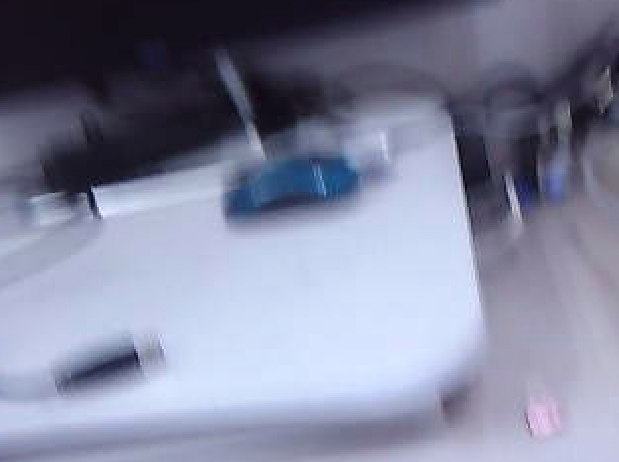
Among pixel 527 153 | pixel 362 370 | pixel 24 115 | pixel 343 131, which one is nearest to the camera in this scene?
pixel 362 370

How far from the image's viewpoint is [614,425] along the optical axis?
0.42 meters

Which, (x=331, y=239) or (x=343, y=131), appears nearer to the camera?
(x=331, y=239)

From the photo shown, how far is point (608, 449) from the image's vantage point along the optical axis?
0.41m

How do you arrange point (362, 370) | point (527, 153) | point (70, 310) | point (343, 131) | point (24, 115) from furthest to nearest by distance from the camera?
point (24, 115)
point (343, 131)
point (527, 153)
point (70, 310)
point (362, 370)

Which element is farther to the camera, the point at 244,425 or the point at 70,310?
the point at 70,310

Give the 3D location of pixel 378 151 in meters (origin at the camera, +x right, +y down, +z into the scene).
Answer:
(0.054, -0.062, 0.707)

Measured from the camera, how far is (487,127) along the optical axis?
712mm

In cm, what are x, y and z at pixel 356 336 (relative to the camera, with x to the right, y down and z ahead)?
(2.3, 5.2, 44.1)

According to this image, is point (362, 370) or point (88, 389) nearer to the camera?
point (362, 370)

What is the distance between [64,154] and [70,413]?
0.42 meters

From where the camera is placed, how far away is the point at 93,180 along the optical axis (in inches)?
30.31

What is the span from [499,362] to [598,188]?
224 millimetres

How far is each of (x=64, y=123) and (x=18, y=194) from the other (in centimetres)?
9.4

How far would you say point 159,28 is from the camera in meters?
0.74

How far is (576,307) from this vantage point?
530 millimetres

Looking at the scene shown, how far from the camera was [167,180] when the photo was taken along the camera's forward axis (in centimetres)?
74.7

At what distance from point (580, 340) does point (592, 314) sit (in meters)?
0.03

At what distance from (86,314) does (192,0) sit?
0.29 m

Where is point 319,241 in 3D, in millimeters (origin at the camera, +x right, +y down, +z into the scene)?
(6, 7, 569)

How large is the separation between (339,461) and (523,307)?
0.17m

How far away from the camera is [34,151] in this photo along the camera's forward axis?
909mm

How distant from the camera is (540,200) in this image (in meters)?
0.69
